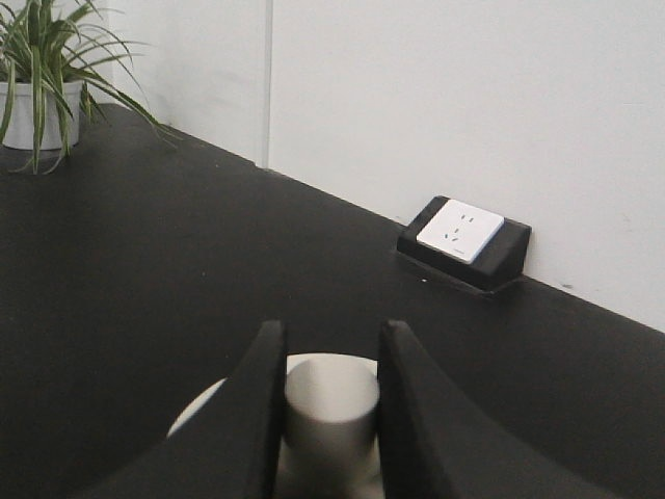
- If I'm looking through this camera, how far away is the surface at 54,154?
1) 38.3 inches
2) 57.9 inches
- 1) 38.3 inches
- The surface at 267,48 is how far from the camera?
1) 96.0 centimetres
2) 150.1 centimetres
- 1) 96.0 centimetres
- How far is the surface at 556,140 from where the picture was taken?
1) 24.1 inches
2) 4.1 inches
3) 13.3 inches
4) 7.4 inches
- 1) 24.1 inches
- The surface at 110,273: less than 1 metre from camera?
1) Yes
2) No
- 1) Yes
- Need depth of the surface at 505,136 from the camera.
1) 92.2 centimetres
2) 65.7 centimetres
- 2) 65.7 centimetres
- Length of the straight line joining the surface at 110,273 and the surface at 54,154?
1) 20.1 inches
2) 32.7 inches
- 1) 20.1 inches
